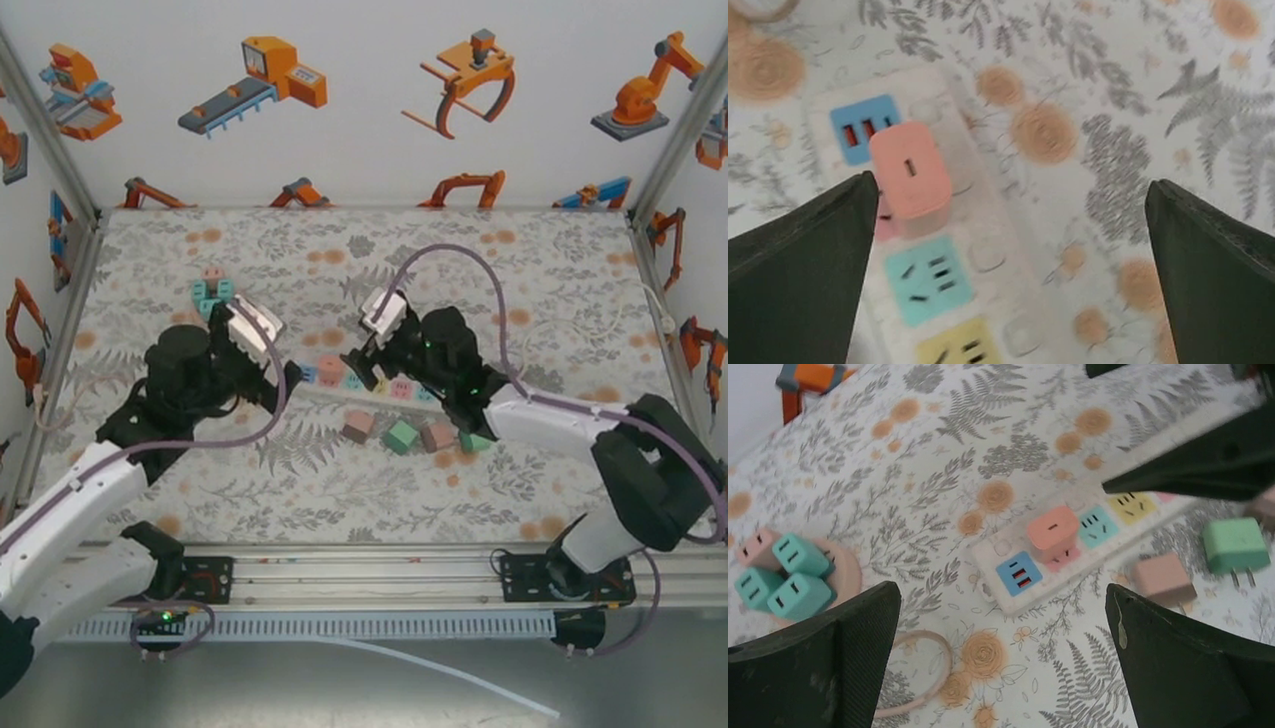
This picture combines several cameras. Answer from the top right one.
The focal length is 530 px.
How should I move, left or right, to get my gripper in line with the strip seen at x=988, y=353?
left
